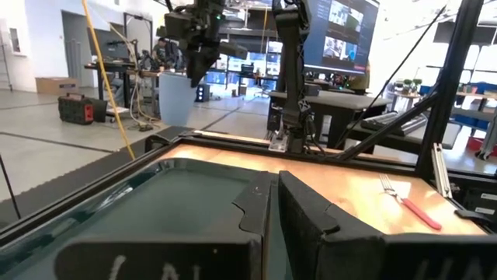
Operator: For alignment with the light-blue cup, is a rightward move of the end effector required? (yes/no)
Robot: no
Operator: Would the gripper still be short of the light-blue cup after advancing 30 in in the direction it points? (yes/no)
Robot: no
